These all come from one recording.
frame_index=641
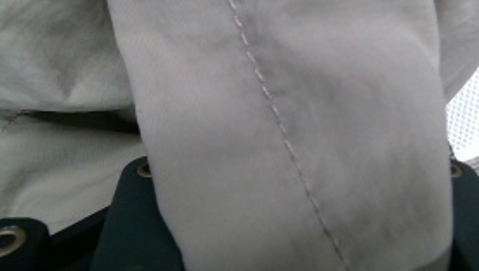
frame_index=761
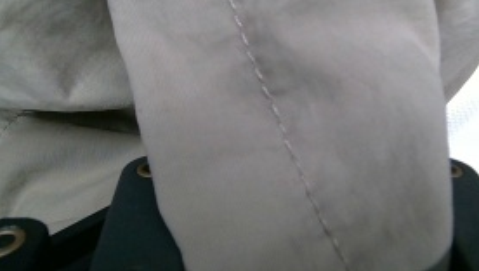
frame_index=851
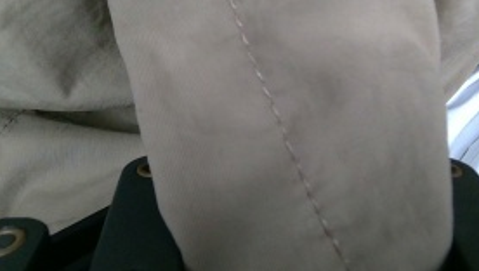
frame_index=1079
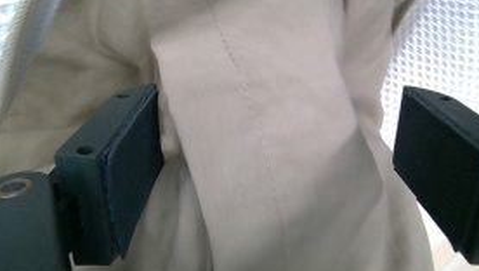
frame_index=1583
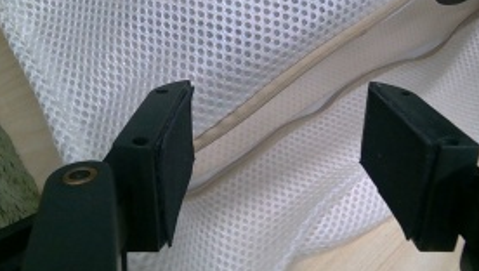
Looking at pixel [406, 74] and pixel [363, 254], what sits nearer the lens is pixel [363, 254].
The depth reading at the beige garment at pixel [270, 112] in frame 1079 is 0.089 m.
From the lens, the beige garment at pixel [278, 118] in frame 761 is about 0.063 m away.
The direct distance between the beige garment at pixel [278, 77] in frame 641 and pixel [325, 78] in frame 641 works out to 0.008 m.
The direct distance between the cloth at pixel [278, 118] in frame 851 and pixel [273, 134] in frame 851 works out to 0.003 m.
